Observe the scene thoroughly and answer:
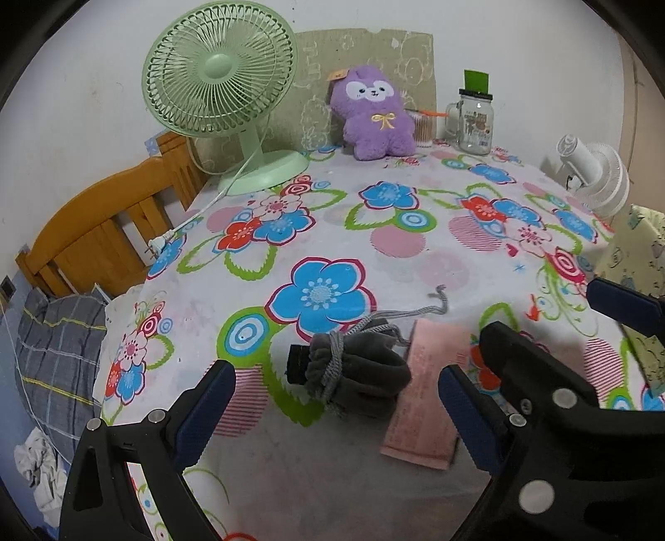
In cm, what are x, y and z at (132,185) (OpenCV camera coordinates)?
(-47.6, -24.7, 42.1)

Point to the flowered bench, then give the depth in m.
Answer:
(415, 258), 0.219 m

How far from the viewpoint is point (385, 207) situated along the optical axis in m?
0.29

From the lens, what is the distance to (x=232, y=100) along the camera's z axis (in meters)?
0.24

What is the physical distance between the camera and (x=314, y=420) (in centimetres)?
13.6

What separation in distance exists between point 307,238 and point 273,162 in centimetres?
24.2

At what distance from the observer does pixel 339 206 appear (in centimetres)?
29.9

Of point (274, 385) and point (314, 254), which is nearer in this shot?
point (274, 385)

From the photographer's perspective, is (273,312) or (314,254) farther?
(314,254)

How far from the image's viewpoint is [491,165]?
375 millimetres

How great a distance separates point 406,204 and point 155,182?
0.53 m

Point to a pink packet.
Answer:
(428, 395)

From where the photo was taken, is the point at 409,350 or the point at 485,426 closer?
the point at 485,426

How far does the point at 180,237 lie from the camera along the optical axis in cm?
30.9

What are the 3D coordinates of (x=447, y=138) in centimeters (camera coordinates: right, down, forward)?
(26.5, -36.0, 48.6)

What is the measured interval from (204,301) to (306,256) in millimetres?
105

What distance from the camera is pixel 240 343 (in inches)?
7.05

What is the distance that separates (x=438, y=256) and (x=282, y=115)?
1.498 feet

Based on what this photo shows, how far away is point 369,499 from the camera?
0.329 ft
